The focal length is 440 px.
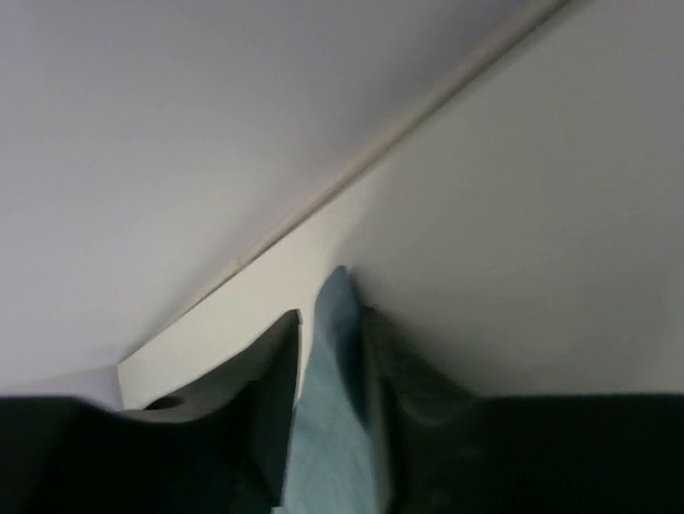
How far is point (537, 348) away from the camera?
10.3 cm

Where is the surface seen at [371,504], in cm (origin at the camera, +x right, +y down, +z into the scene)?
(1.1, 8.8, 15.4)

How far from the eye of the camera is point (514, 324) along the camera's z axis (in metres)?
0.11

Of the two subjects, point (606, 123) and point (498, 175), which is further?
point (498, 175)

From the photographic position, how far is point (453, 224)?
122 millimetres

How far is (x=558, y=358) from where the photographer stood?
0.324 ft

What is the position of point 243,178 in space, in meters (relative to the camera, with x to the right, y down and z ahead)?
(-0.039, -0.031, 0.175)

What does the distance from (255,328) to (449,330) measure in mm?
148

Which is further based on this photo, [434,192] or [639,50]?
[434,192]

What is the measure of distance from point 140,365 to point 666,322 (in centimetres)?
62.4

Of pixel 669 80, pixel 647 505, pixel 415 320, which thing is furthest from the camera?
pixel 415 320

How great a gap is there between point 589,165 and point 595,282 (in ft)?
0.08

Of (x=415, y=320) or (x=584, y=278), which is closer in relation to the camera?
(x=584, y=278)

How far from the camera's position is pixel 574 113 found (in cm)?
9.1

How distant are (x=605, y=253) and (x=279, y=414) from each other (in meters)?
0.08

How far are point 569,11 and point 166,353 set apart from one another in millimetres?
451

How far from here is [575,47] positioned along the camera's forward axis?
0.09 m

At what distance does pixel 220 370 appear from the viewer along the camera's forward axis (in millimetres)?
94

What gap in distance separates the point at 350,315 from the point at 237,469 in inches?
3.94

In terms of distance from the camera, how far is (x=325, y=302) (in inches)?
6.76

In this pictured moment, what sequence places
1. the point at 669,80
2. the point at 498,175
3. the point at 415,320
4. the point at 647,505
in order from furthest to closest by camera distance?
the point at 415,320 > the point at 498,175 > the point at 669,80 > the point at 647,505

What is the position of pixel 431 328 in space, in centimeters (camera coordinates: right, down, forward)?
(2.7, 2.1, 13.2)

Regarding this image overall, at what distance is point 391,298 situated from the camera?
146 mm
